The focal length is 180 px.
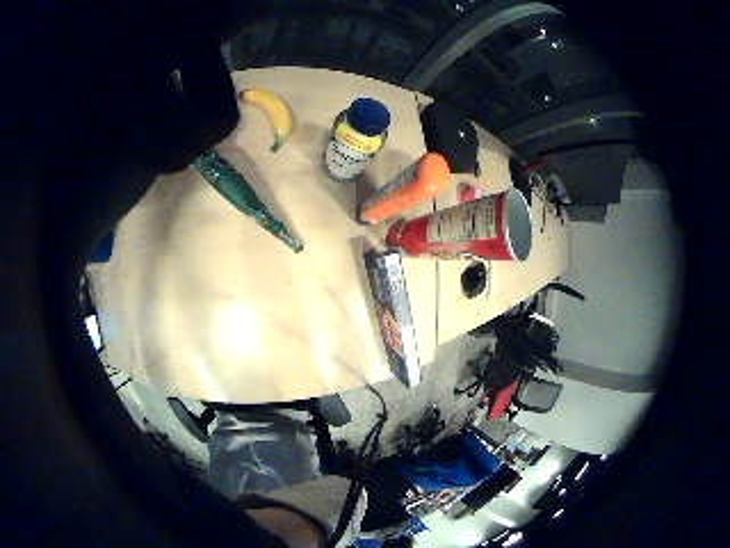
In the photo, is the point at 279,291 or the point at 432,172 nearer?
the point at 432,172

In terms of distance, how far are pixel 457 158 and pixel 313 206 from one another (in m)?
0.35

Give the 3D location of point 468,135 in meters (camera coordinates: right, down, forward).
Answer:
(0.284, -0.324, 0.400)

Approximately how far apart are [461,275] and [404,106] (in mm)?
454

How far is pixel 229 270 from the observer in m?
0.20

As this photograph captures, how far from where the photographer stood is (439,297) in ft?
1.07

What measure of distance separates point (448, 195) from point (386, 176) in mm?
157

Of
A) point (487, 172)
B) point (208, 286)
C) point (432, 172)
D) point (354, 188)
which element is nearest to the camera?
point (432, 172)

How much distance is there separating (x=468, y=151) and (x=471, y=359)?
6.137ft

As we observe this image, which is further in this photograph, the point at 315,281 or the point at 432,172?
the point at 315,281

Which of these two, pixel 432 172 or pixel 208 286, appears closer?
pixel 432 172

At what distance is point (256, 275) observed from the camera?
0.726ft

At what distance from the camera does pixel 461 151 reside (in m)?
0.37

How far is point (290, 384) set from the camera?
220mm

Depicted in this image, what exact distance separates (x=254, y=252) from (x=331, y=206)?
138 mm

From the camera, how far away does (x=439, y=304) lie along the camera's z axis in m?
0.32

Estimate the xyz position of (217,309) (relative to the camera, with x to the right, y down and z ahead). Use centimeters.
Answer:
(-21.3, 8.5, 19.2)

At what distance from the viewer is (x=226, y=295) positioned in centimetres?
19.9

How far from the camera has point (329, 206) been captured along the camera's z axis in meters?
0.28

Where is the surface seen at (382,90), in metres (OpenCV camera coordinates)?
(0.036, -0.423, 0.362)

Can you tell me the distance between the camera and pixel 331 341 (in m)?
0.26

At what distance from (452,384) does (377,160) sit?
195.3 cm

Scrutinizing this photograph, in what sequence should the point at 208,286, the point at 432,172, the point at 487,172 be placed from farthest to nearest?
the point at 487,172, the point at 208,286, the point at 432,172
